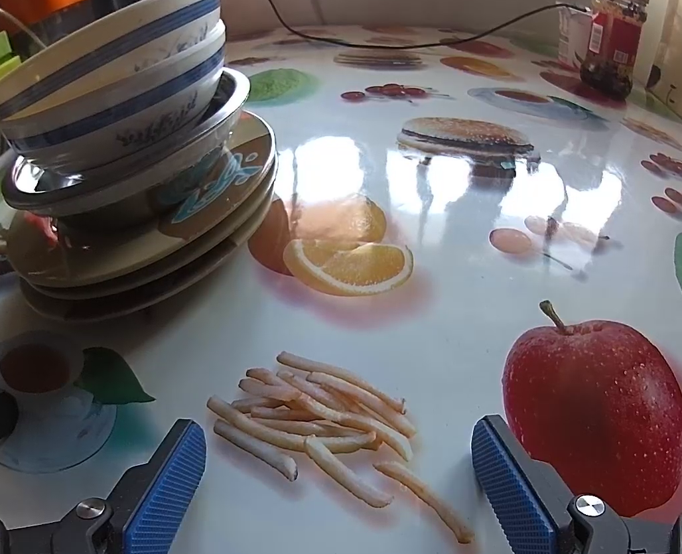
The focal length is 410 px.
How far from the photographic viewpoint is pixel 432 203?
20.2 centimetres

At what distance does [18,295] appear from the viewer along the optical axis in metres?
0.175

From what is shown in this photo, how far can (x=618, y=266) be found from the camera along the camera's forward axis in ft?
0.551

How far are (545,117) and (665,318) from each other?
208 mm

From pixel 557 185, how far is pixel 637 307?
0.094 m

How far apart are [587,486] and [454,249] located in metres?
0.114

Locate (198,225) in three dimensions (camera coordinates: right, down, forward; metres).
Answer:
(-0.054, -0.020, 0.149)

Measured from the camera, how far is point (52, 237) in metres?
0.155

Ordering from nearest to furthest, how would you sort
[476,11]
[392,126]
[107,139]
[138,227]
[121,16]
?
[121,16]
[107,139]
[138,227]
[392,126]
[476,11]

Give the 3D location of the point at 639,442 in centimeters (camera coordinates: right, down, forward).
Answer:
(10.7, 5.6, 10.8)

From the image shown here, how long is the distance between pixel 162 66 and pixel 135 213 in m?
0.064

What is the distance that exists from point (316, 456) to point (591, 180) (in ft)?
0.757

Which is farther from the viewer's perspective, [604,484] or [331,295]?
[331,295]

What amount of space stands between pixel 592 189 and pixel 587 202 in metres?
0.019

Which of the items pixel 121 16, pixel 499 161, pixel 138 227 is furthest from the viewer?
pixel 499 161

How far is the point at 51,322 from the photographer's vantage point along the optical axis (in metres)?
0.160

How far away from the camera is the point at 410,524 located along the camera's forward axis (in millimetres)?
100

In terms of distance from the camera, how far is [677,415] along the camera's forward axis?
11.2 centimetres

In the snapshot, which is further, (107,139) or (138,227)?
(138,227)

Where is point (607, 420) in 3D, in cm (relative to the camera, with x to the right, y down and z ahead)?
(9.5, 4.8, 11.6)

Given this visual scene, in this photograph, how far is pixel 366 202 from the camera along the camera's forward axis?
0.668 feet

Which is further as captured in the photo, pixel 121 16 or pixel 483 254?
pixel 483 254

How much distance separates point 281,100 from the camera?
1.023 ft
